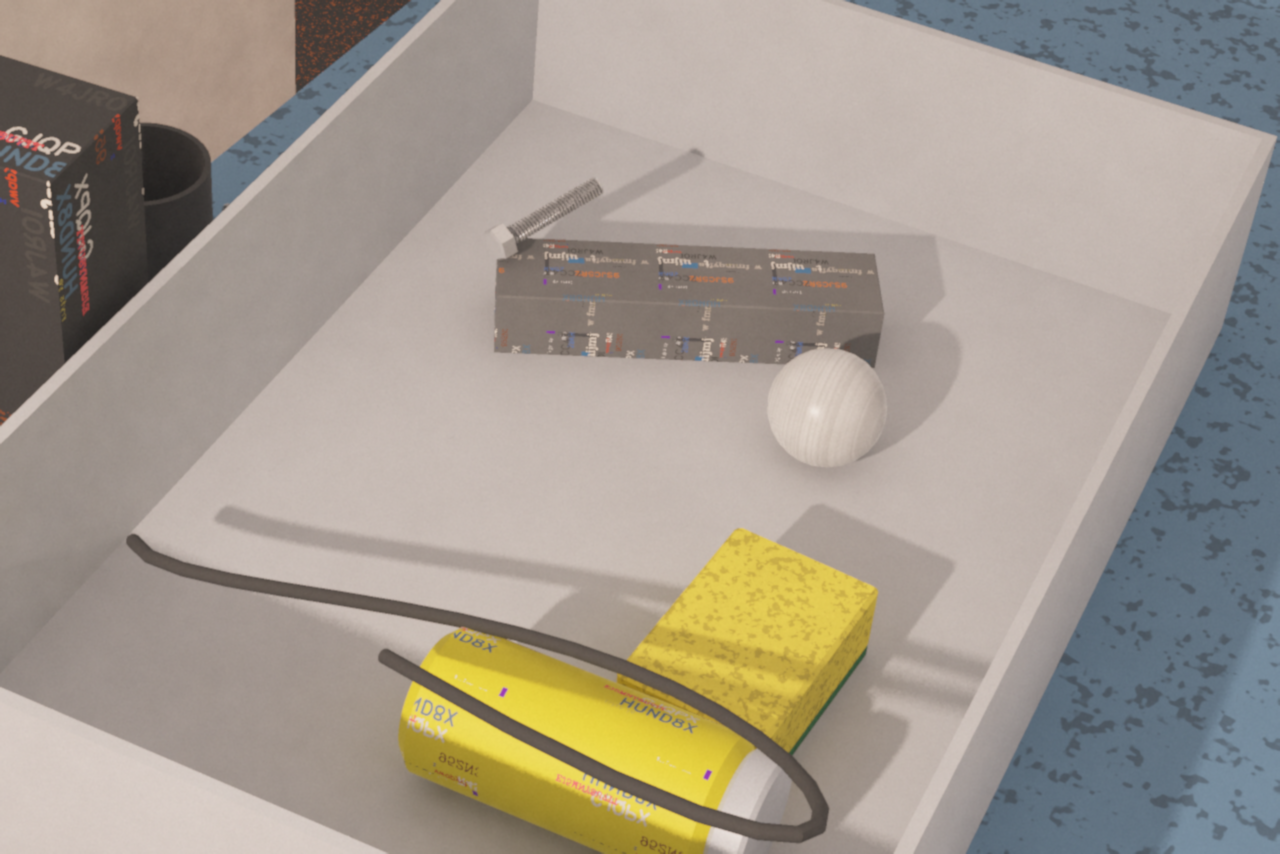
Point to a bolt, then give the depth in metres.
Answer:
[540, 218], 1.287 metres

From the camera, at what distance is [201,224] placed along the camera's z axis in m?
1.265

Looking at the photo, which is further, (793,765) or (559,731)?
(559,731)

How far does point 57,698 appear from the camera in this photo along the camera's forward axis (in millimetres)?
1099

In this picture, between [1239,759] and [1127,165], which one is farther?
[1127,165]

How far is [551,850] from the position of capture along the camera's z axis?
1059 mm

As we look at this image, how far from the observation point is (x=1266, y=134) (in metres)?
1.278

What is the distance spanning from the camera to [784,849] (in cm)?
106.9

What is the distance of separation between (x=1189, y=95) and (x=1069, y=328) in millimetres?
246

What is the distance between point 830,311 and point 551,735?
33.3 centimetres

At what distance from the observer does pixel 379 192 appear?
4.278ft

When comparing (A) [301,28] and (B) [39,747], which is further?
(A) [301,28]

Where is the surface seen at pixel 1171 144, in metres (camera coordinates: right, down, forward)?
(0.262, -0.139, 1.298)

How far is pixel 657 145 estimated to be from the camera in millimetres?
1433

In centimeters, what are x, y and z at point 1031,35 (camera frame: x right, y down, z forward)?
(23.0, -23.0, 155.3)

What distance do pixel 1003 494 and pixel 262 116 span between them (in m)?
0.977

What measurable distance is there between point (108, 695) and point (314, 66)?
6.071ft

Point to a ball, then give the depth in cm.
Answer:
[827,407], 120.9 cm

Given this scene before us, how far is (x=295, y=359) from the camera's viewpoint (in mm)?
1275
